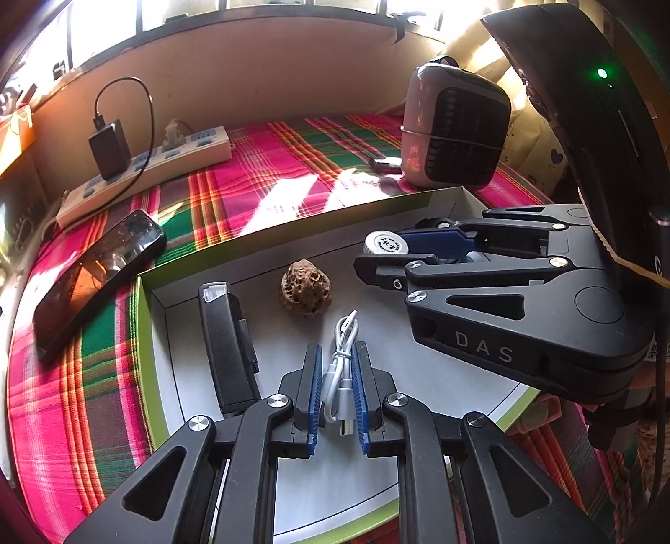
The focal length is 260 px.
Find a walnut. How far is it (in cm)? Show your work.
Pixel: (305, 286)
Edge pixels: (305, 260), (305, 316)
Apparent size = 316 - 260 = 56 px
Real size ≈ 2.8 cm
Depth = focal length · real size / apparent size = 260 · 2.8 / 56 = 13.0 cm
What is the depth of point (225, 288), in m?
0.119
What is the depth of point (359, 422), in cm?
7.8
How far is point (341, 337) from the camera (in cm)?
13.0
